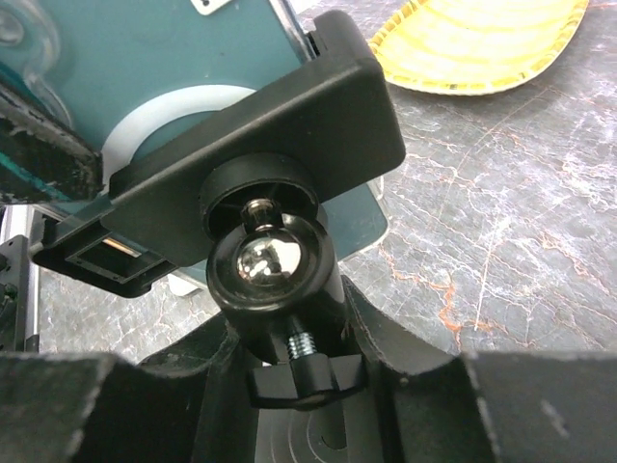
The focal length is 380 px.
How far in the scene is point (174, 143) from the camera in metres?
0.082

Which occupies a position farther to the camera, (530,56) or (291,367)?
(530,56)

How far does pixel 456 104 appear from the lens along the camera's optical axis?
0.336 m

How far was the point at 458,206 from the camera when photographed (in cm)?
27.7

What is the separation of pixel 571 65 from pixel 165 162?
0.374 meters

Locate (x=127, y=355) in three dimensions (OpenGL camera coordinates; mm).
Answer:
(-141, -97, -295)

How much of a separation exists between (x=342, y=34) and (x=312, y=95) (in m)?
0.015

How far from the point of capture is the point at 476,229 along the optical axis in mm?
262

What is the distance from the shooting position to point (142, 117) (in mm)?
79

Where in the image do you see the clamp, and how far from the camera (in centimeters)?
(259,124), 7.6 centimeters

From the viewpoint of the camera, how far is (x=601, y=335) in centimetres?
20.4

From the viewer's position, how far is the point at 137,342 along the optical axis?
0.299m

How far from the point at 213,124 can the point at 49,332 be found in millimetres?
352

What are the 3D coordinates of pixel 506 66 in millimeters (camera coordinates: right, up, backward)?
(173, 144, -324)

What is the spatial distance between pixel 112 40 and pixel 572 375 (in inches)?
3.21

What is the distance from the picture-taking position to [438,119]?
334 millimetres

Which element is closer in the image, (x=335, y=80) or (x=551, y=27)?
(x=335, y=80)

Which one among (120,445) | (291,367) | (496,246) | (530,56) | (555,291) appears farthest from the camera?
(530,56)
